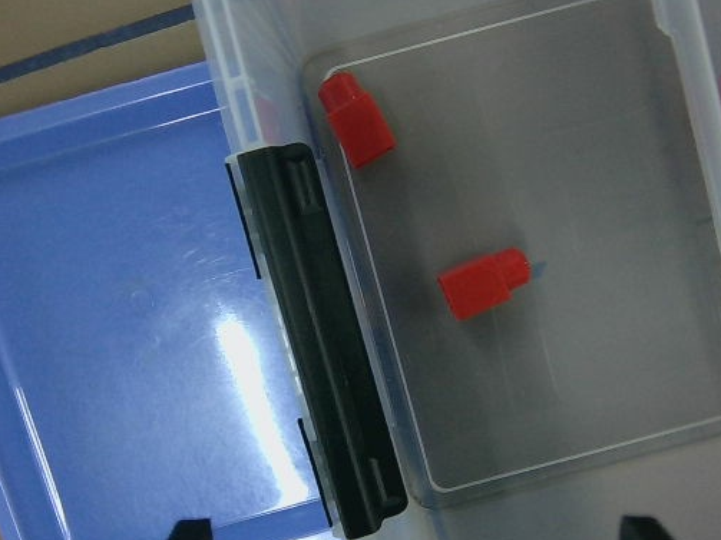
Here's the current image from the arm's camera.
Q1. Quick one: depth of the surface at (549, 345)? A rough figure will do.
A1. 464 mm

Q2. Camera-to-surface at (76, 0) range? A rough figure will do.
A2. 451 mm

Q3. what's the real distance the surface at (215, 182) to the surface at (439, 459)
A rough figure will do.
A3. 250 mm

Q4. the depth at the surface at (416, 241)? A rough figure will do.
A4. 459 mm

